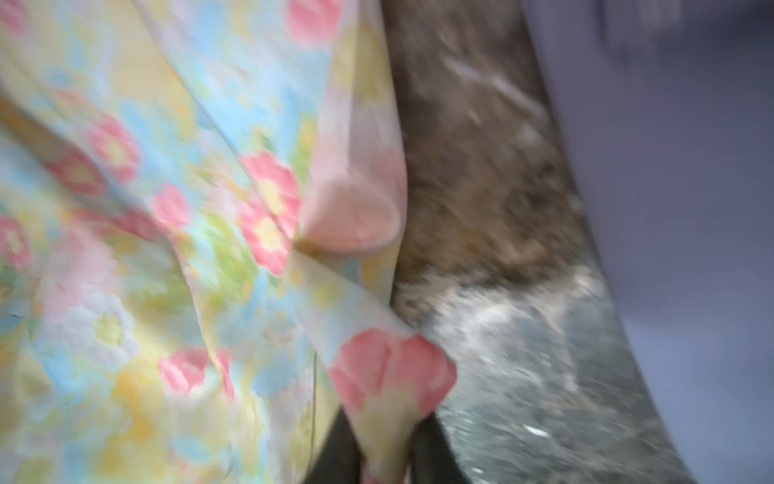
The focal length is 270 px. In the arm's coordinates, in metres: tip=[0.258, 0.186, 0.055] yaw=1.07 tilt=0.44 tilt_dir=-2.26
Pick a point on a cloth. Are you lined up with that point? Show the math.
Cloth: at (202, 165)
Where the gripper would land: (425, 318)
Error right in the image ≈ -0.112 m
Error up in the image ≈ 0.064 m
Image right, in the arm's axes = (cos(yaw), sin(yaw)) = (cos(1.07), sin(1.07)) = (0.480, 0.877)
Image up, in the arm's axes = (-sin(yaw), cos(yaw)) = (-0.877, 0.480)
Move = error right × image right + error up × image up = -0.112 × (0.480, 0.877) + 0.064 × (-0.877, 0.480) = (-0.110, -0.068) m
Goal = tip + move = (0.258, 0.186) + (-0.110, -0.068) = (0.148, 0.118) m
Distance to move = √((-0.110)² + (-0.068)²) = 0.129 m
Lined up (within 0.02 m)? 0.129 ≥ 0.02, so no
